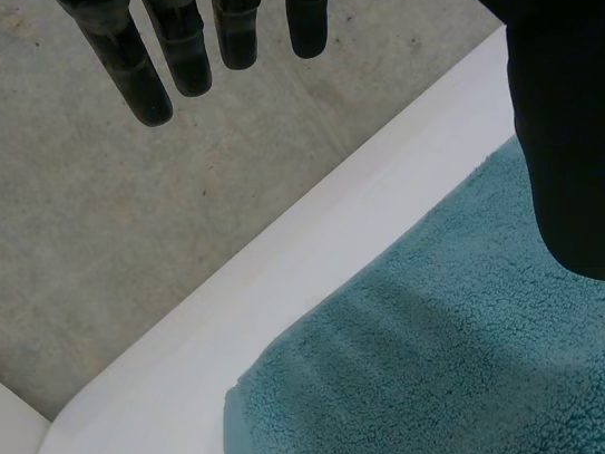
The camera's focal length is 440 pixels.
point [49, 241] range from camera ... 589 mm
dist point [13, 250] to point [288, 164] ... 385 mm
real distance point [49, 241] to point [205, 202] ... 208 mm
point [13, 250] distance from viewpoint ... 579 mm
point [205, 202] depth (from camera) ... 644 mm
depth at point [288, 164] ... 674 mm
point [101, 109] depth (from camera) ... 588 mm
